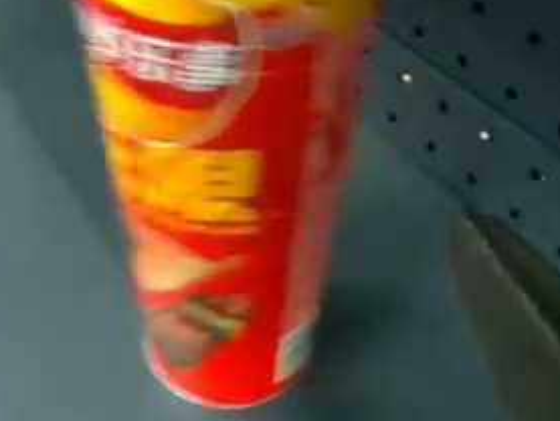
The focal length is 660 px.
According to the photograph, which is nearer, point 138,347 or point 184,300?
point 184,300

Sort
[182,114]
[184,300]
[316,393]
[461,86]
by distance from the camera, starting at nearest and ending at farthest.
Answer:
[182,114] < [184,300] < [316,393] < [461,86]

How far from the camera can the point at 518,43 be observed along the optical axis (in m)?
0.279

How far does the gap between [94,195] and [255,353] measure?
0.458 ft

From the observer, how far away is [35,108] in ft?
1.175

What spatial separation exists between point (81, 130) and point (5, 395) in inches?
6.21

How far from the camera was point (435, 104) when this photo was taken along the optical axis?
32.7 cm

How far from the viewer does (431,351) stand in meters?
0.277

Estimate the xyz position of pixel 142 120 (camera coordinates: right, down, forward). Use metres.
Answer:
(-0.030, -0.020, 0.143)

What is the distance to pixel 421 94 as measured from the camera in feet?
1.090

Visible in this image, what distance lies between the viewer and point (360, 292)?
11.55 inches

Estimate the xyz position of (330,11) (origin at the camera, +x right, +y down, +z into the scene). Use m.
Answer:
(0.008, -0.036, 0.129)

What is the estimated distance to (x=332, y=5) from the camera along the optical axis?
12.8 centimetres

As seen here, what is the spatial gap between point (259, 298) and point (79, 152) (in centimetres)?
18.2

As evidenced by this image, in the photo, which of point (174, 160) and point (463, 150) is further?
point (463, 150)

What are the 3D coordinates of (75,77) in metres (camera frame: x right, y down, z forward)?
(-0.119, -0.078, 0.379)

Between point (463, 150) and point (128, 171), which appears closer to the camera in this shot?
point (128, 171)

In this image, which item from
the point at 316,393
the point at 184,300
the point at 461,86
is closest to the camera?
the point at 184,300

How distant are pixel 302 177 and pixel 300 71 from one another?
0.032 metres

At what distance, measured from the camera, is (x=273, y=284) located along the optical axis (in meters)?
0.193

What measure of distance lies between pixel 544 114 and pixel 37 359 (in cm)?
22.0

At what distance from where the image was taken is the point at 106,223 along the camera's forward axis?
307mm

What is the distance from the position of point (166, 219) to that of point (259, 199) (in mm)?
25
